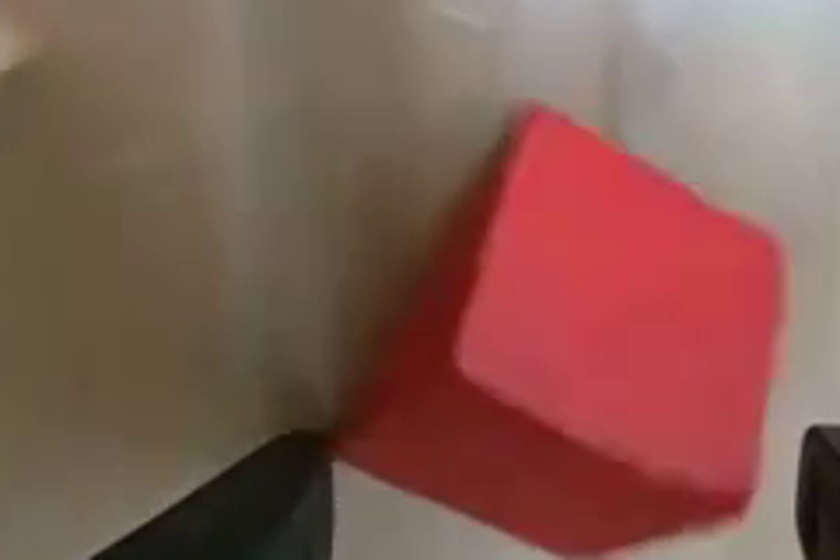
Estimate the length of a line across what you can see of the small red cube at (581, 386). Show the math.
Actual span: about 3.6 cm
Opposite edges: (509, 532), (682, 184)
Apparent span = sqrt((682 - 509)^2 + (532 - 184)^2) = 389 px
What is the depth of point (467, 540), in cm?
11.9
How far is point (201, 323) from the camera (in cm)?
10.7
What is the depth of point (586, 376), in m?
0.093
